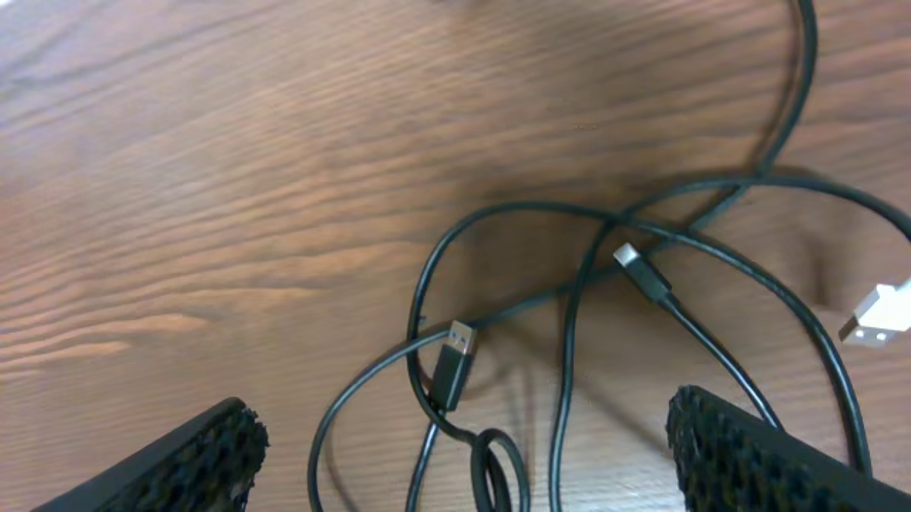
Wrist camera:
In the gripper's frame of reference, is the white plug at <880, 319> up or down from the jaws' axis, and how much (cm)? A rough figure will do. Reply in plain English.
In the gripper's own frame, the vertical correction needed to align with the white plug at <880, 319> is 2 cm down.

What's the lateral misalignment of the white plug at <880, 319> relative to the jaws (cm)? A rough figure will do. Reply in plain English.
The TCP must translate sideways to align with the white plug at <880, 319>, by 16 cm to the right.

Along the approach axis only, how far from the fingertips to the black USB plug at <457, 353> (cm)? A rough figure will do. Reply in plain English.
Counting only the direction the gripper points, the black USB plug at <457, 353> is ahead of the jaw tips by 10 cm.

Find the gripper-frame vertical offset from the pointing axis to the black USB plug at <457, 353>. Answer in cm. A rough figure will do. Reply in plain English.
The up/down offset of the black USB plug at <457, 353> from the tool axis, in the gripper frame, is 6 cm down.

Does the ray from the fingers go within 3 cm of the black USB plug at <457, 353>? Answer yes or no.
No.

